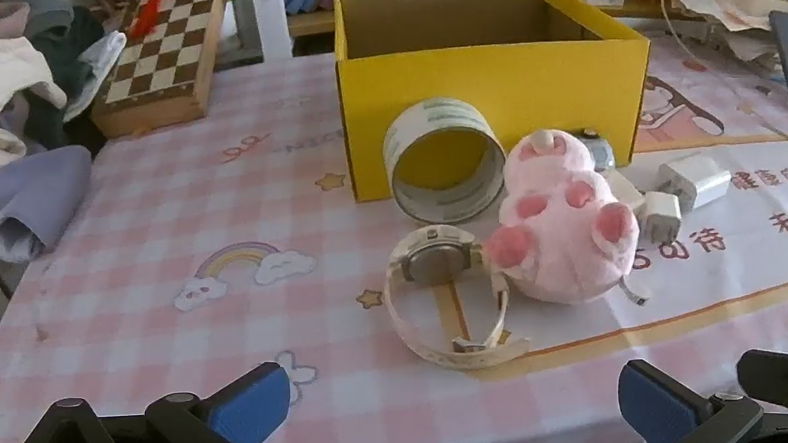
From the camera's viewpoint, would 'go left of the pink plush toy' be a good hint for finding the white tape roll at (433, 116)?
yes

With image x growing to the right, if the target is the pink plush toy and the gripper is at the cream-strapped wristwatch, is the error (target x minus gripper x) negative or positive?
positive

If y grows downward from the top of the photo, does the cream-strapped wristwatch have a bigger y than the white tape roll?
yes

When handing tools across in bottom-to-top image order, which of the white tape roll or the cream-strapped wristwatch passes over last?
the white tape roll

